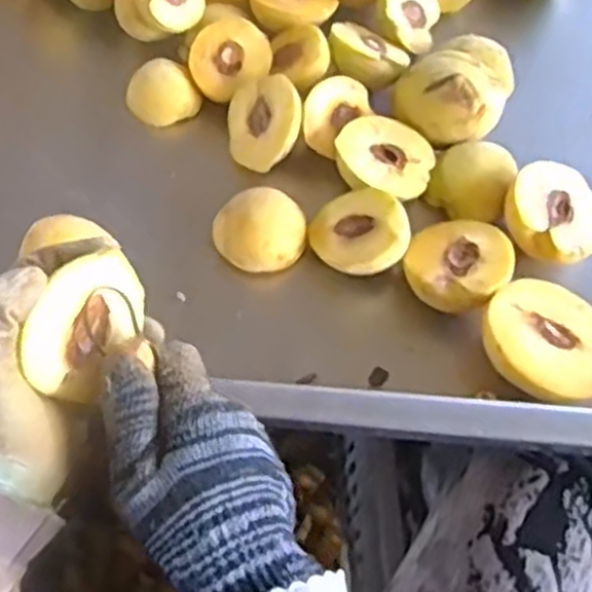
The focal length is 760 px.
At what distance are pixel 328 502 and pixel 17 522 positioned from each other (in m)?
0.551

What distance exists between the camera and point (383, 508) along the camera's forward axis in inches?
24.43

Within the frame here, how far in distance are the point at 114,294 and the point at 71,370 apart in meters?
0.041

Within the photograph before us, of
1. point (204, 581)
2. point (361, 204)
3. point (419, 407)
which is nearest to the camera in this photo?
point (204, 581)

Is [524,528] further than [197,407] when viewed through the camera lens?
Yes

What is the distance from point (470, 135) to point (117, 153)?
0.271 meters

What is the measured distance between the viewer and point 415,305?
0.583 m

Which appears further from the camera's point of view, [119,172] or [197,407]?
[119,172]

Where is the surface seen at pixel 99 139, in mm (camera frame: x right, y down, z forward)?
(-162, -128, 599)

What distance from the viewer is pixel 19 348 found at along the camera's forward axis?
329 millimetres

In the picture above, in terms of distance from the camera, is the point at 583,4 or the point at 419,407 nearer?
the point at 419,407

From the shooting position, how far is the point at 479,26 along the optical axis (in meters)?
0.711

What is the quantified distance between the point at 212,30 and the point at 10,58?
184mm

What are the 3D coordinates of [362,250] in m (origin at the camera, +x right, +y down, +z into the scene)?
(0.042, -0.032, 0.525)

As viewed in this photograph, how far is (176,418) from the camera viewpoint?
13.36 inches

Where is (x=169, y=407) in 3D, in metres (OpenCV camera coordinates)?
(-0.058, 0.049, 0.344)

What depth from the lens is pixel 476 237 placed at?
1.784 ft

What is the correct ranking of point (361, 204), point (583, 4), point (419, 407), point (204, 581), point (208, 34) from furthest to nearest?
point (583, 4), point (208, 34), point (361, 204), point (419, 407), point (204, 581)

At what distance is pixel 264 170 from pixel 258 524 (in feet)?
1.005

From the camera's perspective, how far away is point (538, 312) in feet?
1.688

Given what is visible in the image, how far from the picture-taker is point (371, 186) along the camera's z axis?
548mm

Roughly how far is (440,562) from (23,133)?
42.8cm

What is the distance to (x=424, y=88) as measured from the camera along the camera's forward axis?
0.575 meters
